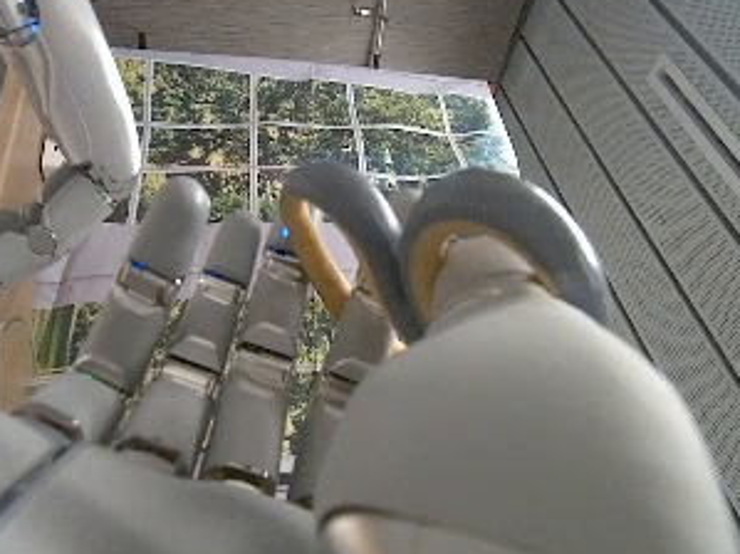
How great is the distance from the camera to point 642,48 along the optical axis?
5.943 feet

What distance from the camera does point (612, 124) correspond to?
6.233 feet

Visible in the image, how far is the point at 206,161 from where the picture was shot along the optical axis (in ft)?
3.23

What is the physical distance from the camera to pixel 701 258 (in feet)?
5.13

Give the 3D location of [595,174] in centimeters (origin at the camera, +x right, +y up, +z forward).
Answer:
(73.8, 30.1, 196.7)

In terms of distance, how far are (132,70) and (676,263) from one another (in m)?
1.47

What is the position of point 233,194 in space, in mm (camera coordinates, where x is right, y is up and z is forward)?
(-237, 127, 946)

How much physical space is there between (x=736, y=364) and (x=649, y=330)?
0.28m

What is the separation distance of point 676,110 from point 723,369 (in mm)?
674

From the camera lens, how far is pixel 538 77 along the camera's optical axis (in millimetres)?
2283

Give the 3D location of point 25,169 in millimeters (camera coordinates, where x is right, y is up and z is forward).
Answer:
(-496, 141, 769)

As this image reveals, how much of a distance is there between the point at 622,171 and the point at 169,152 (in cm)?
143.0

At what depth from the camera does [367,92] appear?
120.8cm

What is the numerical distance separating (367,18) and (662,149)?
3.618 feet

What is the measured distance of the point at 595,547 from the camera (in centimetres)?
5.2

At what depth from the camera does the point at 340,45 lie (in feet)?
7.18

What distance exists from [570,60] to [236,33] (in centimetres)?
118.6

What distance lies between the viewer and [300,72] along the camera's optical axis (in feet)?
3.97

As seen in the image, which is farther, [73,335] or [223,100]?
[223,100]
